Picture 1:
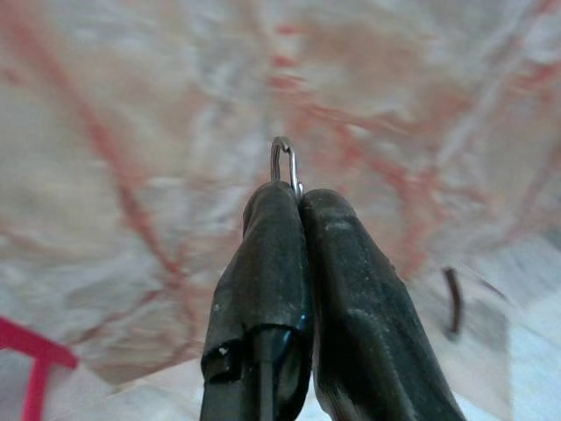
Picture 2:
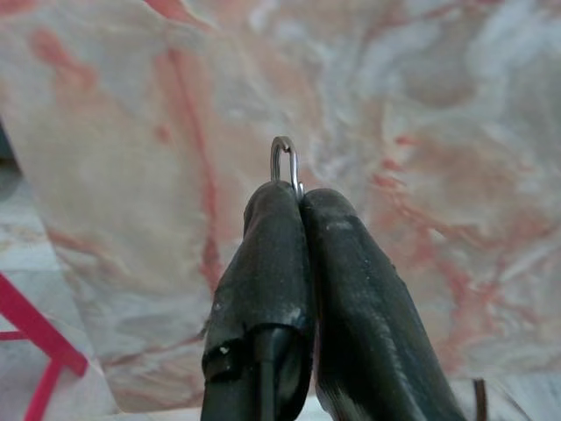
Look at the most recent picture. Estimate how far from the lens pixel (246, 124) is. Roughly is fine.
25 cm

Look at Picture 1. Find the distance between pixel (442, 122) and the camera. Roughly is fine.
38 cm

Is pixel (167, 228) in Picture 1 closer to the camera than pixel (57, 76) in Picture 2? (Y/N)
N

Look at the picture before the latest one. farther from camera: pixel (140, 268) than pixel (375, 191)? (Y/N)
N

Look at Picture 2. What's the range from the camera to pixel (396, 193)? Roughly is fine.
31 cm

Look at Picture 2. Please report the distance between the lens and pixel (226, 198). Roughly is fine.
29 cm

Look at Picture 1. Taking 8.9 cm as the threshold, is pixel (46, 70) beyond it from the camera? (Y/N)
Y

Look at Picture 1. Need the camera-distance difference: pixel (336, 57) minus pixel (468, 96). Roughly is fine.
-9 cm

